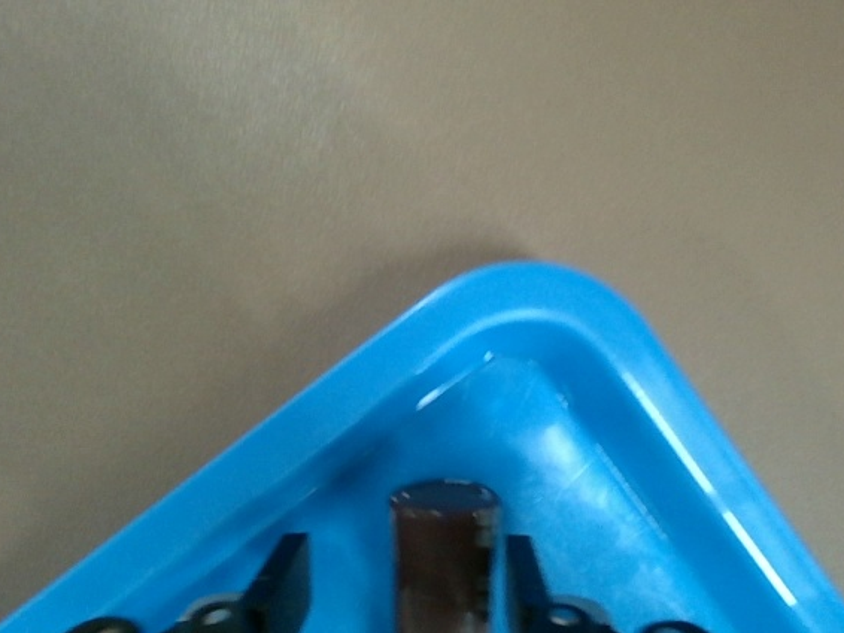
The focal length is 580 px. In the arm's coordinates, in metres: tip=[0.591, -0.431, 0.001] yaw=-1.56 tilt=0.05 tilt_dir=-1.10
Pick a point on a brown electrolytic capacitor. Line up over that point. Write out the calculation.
Brown electrolytic capacitor: pixel (445, 518)
Spot straight below the gripper: (405, 583)
Error right in the picture ~ 0.010 m
Error up in the picture ~ 0.026 m
Picture right, in the arm's axes = (cos(yaw), sin(yaw)) = (cos(-1.56), sin(-1.56)) = (0.011, -1.000)
Picture up, in the arm's axes = (-sin(yaw), cos(yaw)) = (1.000, 0.011)
Move = error right * picture right + error up * picture up = 0.010 * (0.011, -1.000) + 0.026 * (1.000, 0.011) = (0.026, -0.010) m
New position = tip + move = (0.591, -0.431) + (0.026, -0.010) = (0.617, -0.441) m
Distance to move = sqrt(0.026**2 + (-0.010)**2) = 0.028 m
Lined up already (within 0.02 m)? 0.028 >= 0.02, so no
